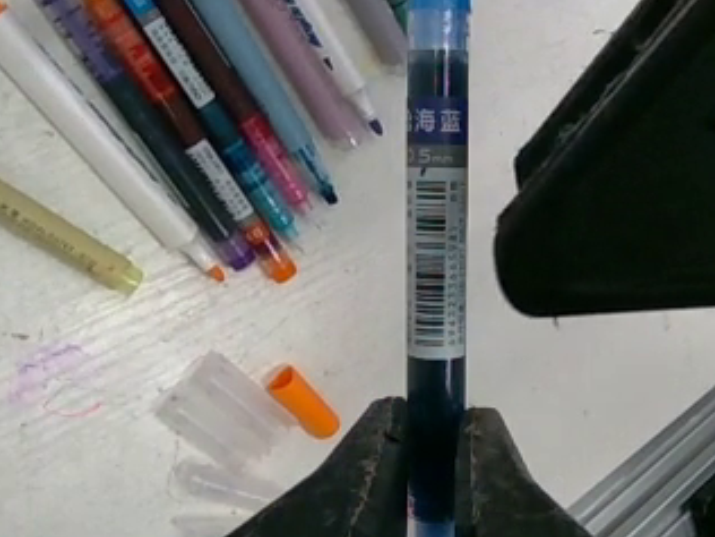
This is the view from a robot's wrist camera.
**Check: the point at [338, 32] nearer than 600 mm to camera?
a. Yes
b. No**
a.

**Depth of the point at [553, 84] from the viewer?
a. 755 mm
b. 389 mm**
b.

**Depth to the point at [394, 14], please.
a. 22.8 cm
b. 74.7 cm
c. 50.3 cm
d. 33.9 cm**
d.

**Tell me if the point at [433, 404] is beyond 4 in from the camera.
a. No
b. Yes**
b.

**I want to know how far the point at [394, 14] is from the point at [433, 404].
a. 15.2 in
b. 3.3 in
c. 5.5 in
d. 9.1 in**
d.

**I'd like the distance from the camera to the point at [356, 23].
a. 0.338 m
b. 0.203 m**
a.

